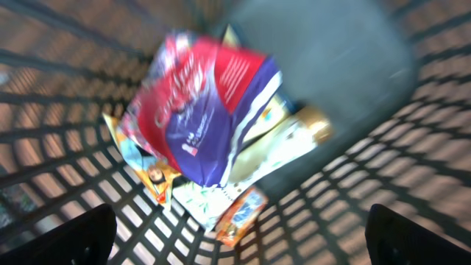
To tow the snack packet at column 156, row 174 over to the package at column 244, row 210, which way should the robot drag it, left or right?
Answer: Right
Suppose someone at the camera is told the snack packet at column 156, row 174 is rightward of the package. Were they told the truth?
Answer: No
